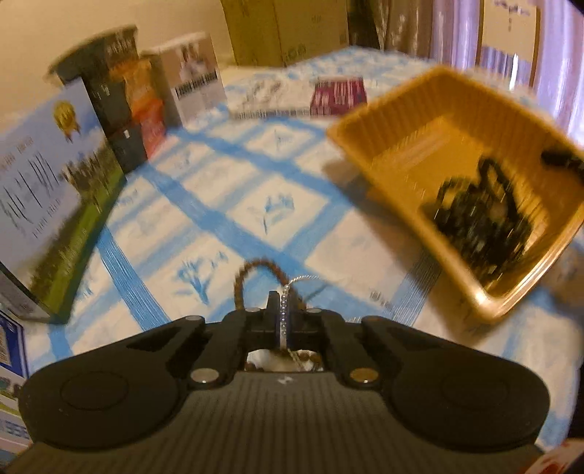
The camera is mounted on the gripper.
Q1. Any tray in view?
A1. yes

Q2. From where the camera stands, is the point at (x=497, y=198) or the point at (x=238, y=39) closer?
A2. The point at (x=497, y=198) is nearer the lens.

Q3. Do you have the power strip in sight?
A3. no

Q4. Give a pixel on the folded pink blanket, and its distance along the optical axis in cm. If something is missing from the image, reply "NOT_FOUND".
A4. NOT_FOUND

